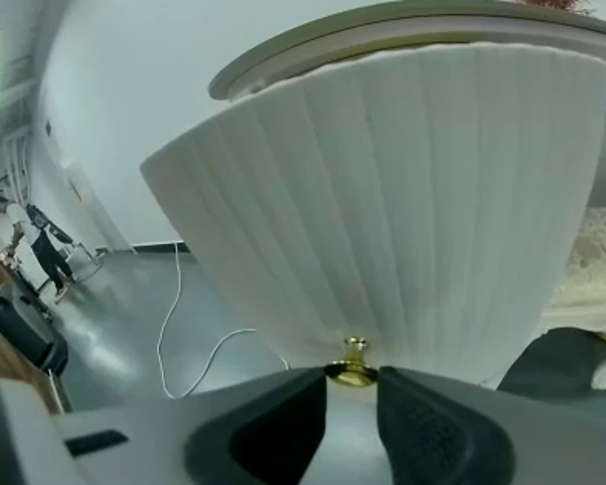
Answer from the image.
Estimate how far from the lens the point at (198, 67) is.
~88.8 centimetres.
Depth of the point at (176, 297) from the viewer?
~134.0 centimetres.
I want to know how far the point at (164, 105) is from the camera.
~109.0 centimetres.
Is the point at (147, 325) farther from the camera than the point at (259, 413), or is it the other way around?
The point at (147, 325).
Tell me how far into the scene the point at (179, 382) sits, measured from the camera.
~86.3 centimetres.
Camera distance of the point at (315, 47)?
~17.7 centimetres.
